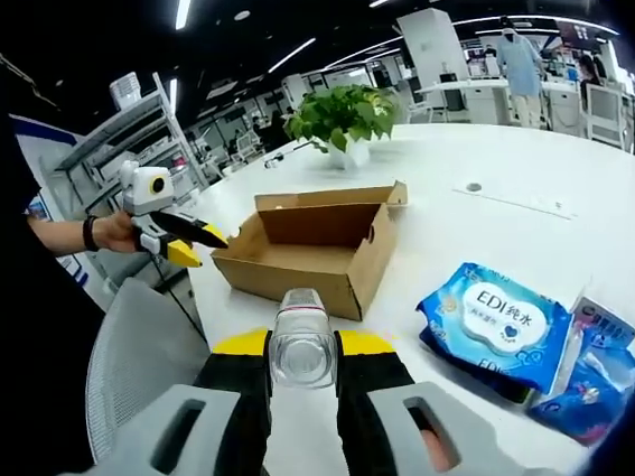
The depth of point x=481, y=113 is 2136 mm.
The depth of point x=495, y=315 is 183 mm.
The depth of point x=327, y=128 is 674 mm.
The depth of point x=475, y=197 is 407 mm.
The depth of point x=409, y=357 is 230 mm.
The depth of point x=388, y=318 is 287 mm.
